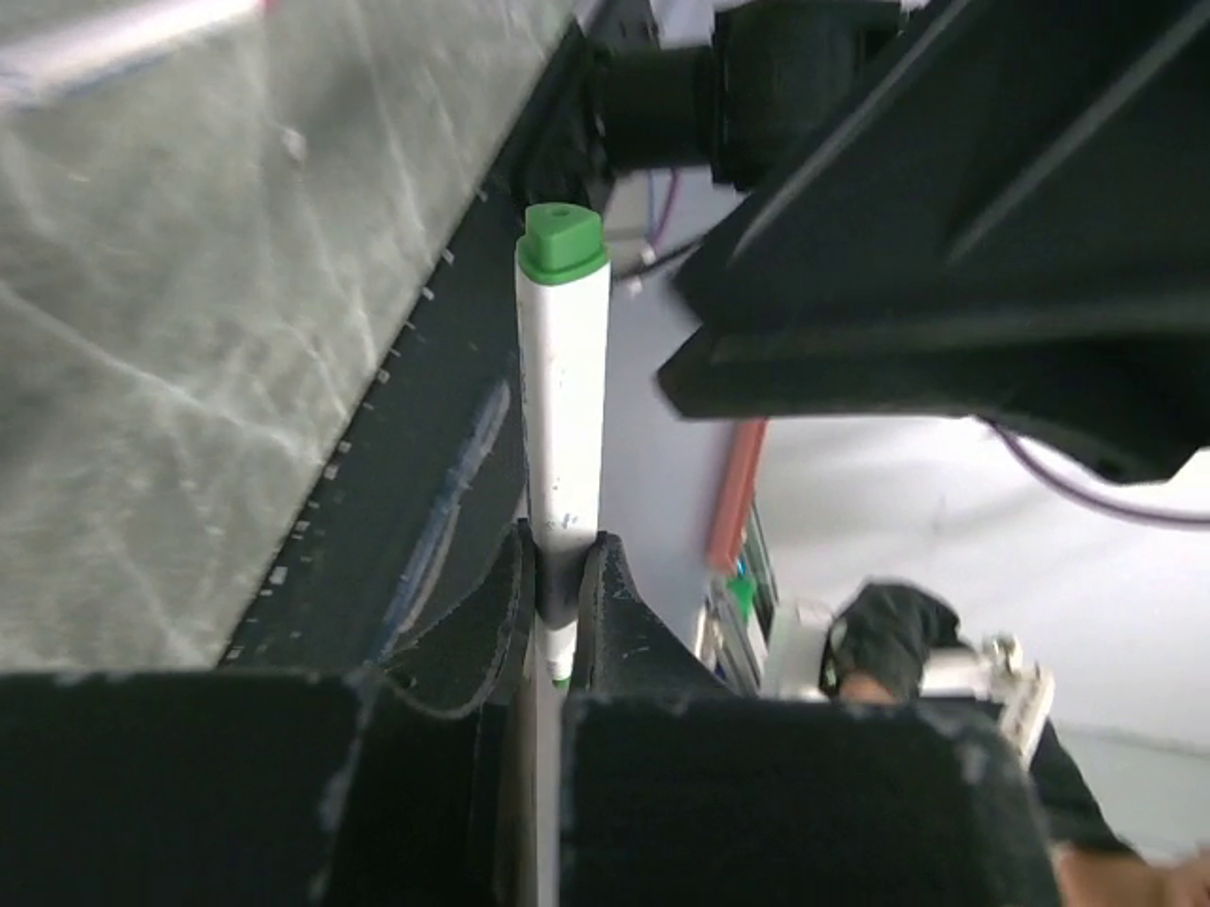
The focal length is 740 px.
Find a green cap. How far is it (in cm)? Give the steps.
Location: (560, 250)
Edge pixels: (518, 243), (604, 243)
Size in the image = 604 - 518 = 86 px
Physical size ≈ 1.1 cm
Distance from the camera = focal length · physical size / size in the image = 740 · 1.1 / 86 = 9.5 cm
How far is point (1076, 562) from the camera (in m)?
1.375
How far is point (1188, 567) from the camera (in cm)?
131.5
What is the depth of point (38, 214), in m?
0.163
